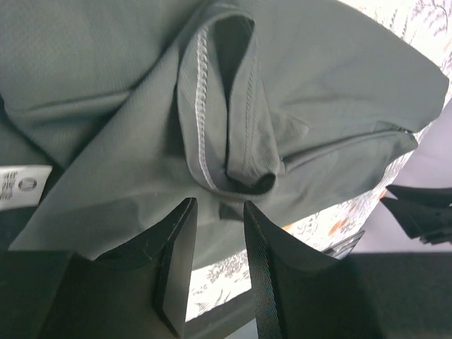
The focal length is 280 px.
| gap fingertips the grey cloth @ <281, 105> | 87 millimetres |
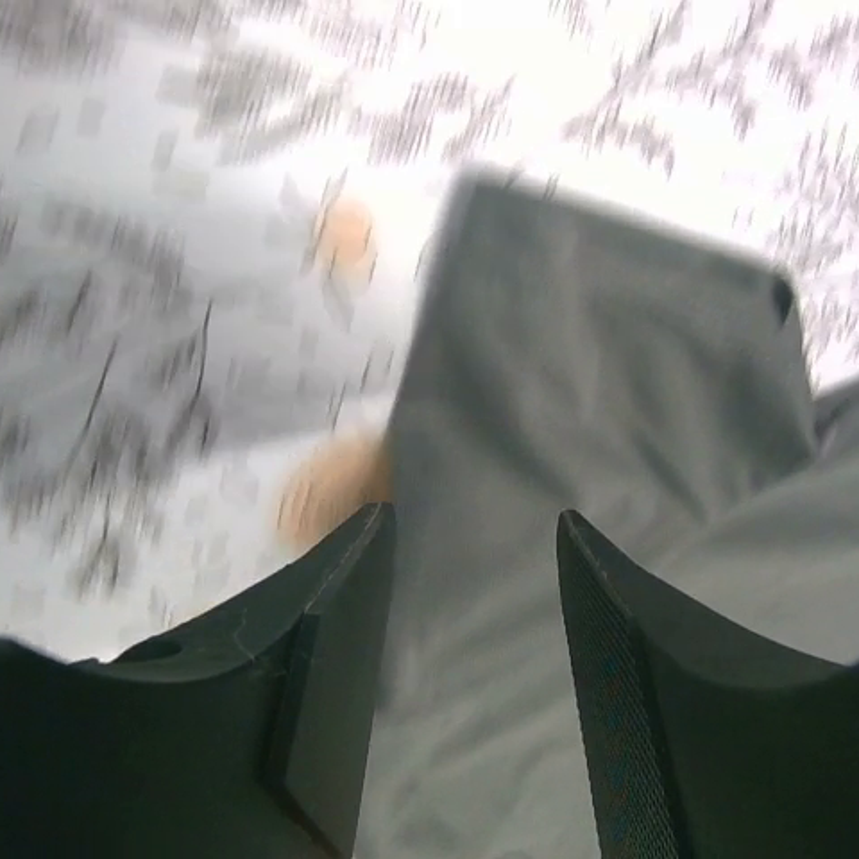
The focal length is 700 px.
| gap fingertips the grey cloth @ <607, 367> | 69 millimetres |
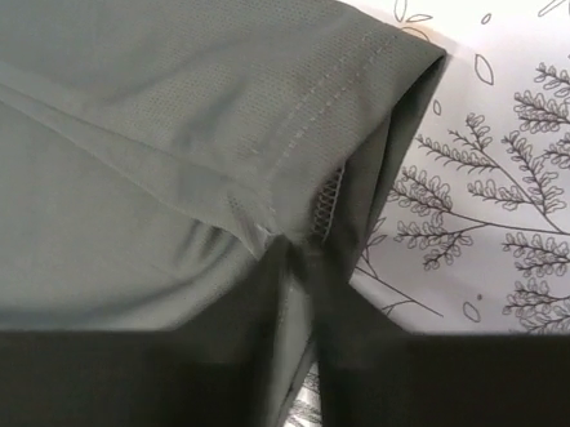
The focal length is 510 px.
| gap fingertips the grey cloth @ <120, 110> | 87 millimetres |
